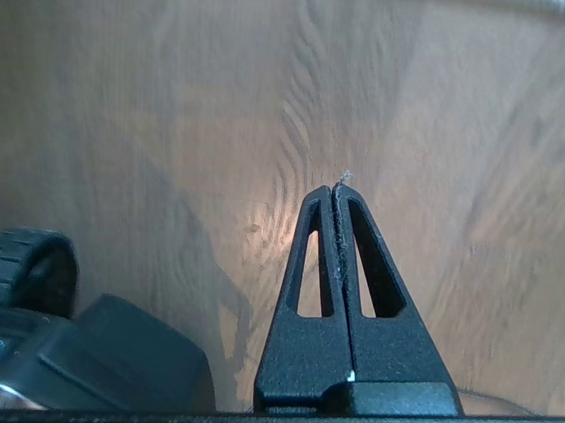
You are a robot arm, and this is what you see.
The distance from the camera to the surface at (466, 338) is 53.3 centimetres.
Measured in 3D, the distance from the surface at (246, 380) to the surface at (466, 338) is 34.6 centimetres.
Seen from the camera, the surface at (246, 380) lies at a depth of 61.4 centimetres.
